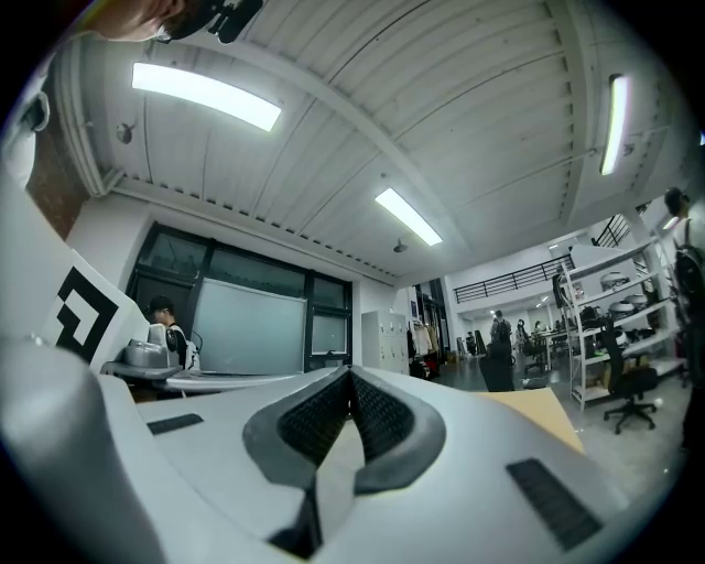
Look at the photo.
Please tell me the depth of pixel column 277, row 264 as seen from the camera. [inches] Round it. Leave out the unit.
104

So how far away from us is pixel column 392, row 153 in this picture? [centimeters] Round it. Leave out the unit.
113

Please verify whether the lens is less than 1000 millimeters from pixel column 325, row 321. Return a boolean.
false

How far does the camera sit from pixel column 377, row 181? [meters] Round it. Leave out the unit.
1.58

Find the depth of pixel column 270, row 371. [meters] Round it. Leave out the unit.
2.12

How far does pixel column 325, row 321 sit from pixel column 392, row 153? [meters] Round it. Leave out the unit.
2.60

